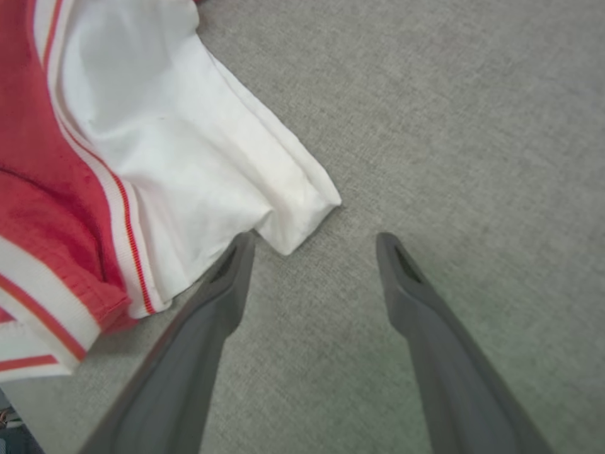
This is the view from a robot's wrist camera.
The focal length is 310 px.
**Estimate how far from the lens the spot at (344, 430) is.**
The distance from the camera to the spot at (344, 430) is 4.3 in.

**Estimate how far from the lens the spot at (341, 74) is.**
The distance from the camera to the spot at (341, 74) is 5.3 in.

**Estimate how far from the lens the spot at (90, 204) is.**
The distance from the camera to the spot at (90, 204) is 5.3 in.

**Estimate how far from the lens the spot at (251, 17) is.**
The distance from the camera to the spot at (251, 17) is 5.8 in.

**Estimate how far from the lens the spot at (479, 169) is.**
The distance from the camera to the spot at (479, 169) is 4.6 in.

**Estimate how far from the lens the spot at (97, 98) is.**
The distance from the camera to the spot at (97, 98) is 4.4 in.

